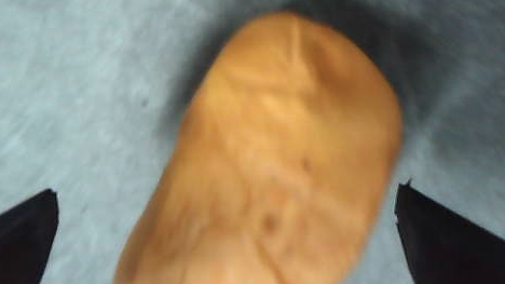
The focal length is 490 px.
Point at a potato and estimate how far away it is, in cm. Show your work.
Location: (255, 224)
Edge pixels: (170, 159), (363, 246)
Size in pixels = sqrt((363 - 170)^2 + (246 - 159)^2) = 212 px
Actual size: about 4.7 cm
Distance from the camera = focal length * actual size / size in pixels = 490 * 4.7 / 212 = 10.9 cm
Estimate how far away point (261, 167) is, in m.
0.10
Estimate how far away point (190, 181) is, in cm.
10.8
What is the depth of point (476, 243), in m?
0.09
